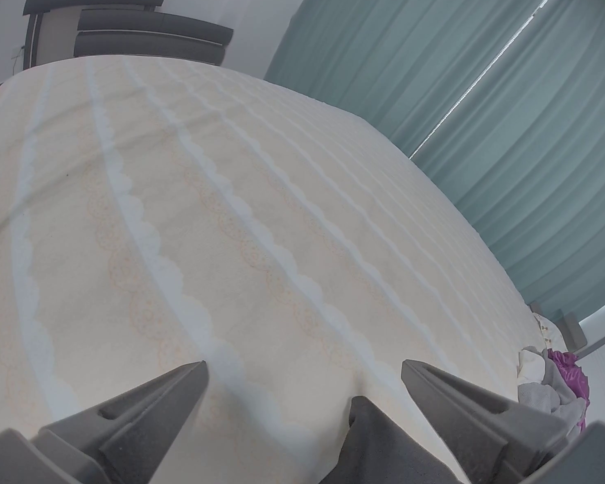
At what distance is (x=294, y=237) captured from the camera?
0.18m

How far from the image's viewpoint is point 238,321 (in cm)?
11.1

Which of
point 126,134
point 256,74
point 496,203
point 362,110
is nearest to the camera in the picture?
point 126,134

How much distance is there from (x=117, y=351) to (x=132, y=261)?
0.05 metres

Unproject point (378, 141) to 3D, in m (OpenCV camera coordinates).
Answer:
(0.309, -0.422, 0.813)

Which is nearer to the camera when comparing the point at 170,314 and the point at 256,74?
the point at 170,314

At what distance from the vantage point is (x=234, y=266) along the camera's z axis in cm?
13.3

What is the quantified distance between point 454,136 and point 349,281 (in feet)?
4.75

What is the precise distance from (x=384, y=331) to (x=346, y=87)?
5.896 feet

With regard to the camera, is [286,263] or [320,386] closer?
[320,386]

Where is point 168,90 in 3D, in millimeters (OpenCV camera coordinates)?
(-200, -234, 253)

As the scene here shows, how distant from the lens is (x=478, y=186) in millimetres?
1061

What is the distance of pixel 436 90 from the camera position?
3.424 feet

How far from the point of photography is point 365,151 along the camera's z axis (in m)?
0.52

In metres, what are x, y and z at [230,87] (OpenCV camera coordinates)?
(-0.150, -0.326, 0.381)

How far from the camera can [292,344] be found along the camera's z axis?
0.381 feet

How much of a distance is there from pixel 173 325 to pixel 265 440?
7.4 cm

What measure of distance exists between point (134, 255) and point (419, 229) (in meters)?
0.40

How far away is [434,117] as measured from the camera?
1115 millimetres

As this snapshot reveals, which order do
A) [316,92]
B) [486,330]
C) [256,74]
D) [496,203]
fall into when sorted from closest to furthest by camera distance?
[486,330] < [496,203] < [316,92] < [256,74]

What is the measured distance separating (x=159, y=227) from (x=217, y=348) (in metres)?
0.09

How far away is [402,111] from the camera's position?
122.5cm

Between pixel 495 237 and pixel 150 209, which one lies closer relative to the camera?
pixel 150 209
